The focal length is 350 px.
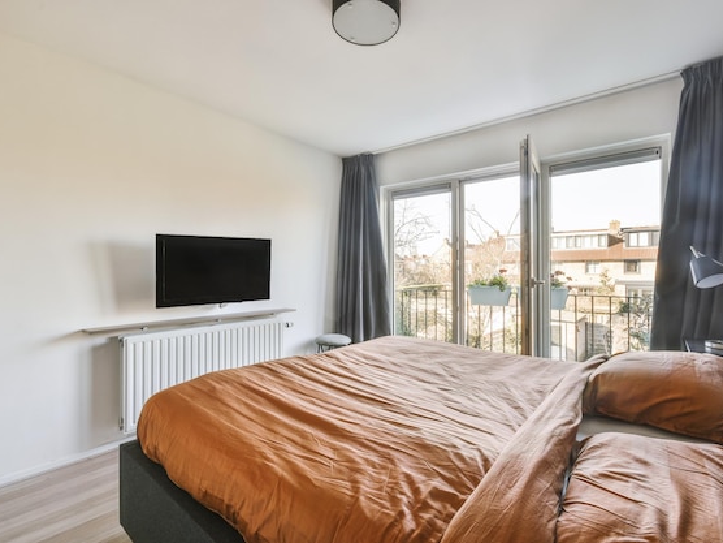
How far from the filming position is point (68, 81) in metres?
2.27

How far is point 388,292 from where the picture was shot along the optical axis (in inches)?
150

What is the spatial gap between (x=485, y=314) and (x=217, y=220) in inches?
104

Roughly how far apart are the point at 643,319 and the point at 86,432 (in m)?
4.05

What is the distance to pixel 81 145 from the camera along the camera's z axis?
2.33 metres

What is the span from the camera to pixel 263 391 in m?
1.49

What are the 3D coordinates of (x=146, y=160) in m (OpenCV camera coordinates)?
(-1.59, -0.82, 2.60)

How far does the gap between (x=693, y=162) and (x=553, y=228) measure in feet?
3.21

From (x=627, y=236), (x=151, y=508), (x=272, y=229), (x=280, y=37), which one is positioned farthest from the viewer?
(x=272, y=229)

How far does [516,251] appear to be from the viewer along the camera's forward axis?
320cm

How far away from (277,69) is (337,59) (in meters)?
0.43

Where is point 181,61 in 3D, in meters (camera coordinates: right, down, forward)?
(-1.16, -1.35, 2.27)

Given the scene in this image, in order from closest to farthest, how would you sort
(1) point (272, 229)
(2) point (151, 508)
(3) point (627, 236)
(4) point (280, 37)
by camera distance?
(2) point (151, 508) → (4) point (280, 37) → (3) point (627, 236) → (1) point (272, 229)

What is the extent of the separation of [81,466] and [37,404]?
0.48 m

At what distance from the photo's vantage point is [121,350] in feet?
7.87

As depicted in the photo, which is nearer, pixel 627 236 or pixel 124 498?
pixel 124 498

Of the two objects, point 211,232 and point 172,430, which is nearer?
point 172,430

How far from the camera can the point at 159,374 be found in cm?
254

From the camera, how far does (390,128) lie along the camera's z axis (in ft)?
10.7

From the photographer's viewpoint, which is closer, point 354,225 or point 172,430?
point 172,430

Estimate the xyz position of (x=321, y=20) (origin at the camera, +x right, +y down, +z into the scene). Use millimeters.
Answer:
(-211, -1345, 1869)

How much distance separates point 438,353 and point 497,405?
761 millimetres

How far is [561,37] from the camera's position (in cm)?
196
